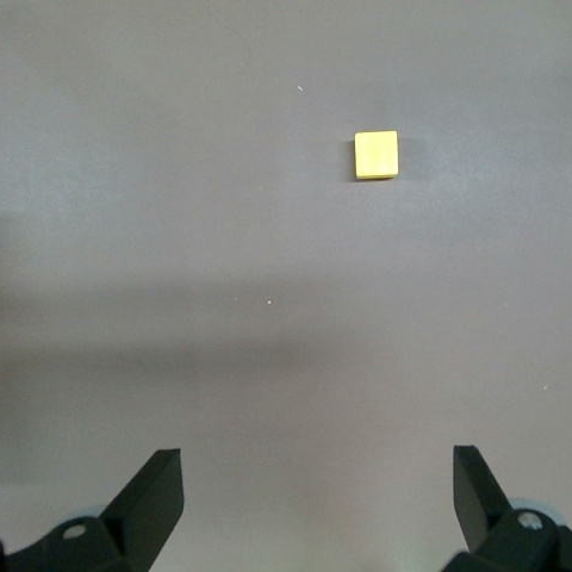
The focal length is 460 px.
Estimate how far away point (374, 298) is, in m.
0.616
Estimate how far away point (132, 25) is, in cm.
57.1
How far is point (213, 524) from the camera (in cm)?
67.0
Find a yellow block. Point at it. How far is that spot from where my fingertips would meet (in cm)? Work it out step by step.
Where the fingertips would meet: at (318, 455), depth ≈ 16.4 cm
Yellow block: at (375, 145), depth ≈ 54.0 cm
Forward = object depth − fingertip depth = 54.0 − 16.4 = 37.6 cm
Right of the fingertips ≈ 4.3 cm
Down from the fingertips ≈ -22.6 cm
Straight-line distance = √(forward² + right² + down²) = √(37.6² + 4.3² + (-22.6)²) = 44.1 cm
